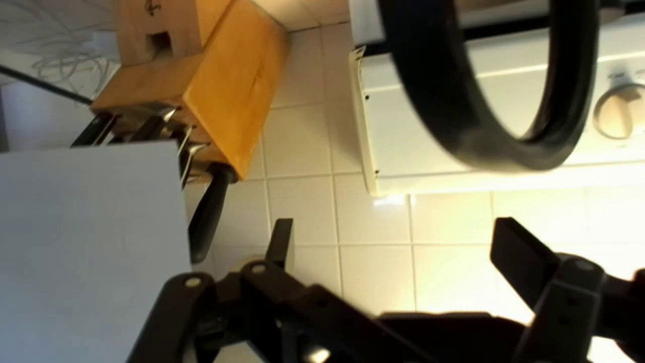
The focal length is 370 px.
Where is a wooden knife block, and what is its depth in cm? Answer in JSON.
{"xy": [218, 82], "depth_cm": 37.2}
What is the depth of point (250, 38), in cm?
44.8
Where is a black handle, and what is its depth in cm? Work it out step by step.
Position in the image: (204, 221)
Edges: (196, 209), (220, 217)
Apparent span = sqrt((220 - 196)^2 + (217 - 209)^2) = 25 px
Actual span: about 2.3 cm
Distance from the camera = focal length * actual span / apparent span = 370 * 2.3 / 25 = 34.0 cm
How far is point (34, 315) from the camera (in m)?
0.274
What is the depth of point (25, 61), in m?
0.584
